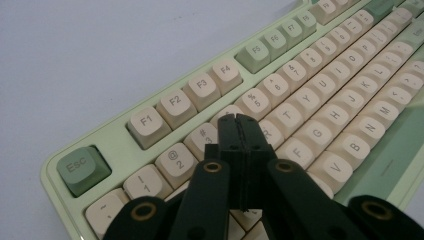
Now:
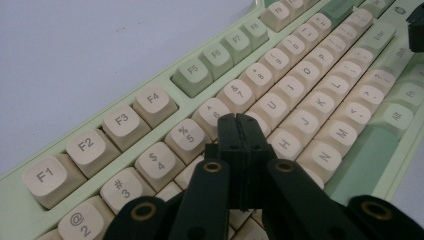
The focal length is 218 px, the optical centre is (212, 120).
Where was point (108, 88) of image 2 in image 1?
[170, 66]
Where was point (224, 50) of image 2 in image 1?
[281, 36]
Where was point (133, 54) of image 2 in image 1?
[190, 39]
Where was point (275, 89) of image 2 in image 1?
[325, 71]
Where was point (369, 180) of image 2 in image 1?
[410, 150]
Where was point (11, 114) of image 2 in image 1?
[92, 82]
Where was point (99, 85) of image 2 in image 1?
[163, 63]
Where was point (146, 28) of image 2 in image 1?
[200, 18]
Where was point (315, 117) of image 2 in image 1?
[361, 96]
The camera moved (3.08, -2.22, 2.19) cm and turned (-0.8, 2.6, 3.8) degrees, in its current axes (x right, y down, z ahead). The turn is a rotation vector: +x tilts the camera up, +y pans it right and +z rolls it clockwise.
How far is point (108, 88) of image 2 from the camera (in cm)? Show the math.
Match in image 1: (170, 66)
Lens distortion: small
Corrected for the turn = (170, 66) rotated by (0.8, -2.6, -3.8) degrees = (156, 65)
Parallax in x = 156 - 108 = 48 px
Pixels from centre = 156 - 212 = -56 px
Depth = (focal length * move right - pixels from centre * move ahead) / parallax = (218 * 3.08 - (-56) * 2.19) / 48 = (671.44 - (-122.64)) / 48 = 794.08 / 48 = 16.5 cm
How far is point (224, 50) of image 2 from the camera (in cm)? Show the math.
Match in image 1: (281, 36)
Lens distortion: small
Corrected for the turn = (281, 36) rotated by (0.8, -2.6, -3.8) degrees = (265, 30)
Parallax in x = 265 - 224 = 41 px
Pixels from centre = 265 - 212 = 53 px
Depth = (focal length * move right - pixels from centre * move ahead) / parallax = (218 * 3.08 - 53 * 2.19) / 41 = (671.44 - 116.07) / 41 = 555.37 / 41 = 13.5 cm
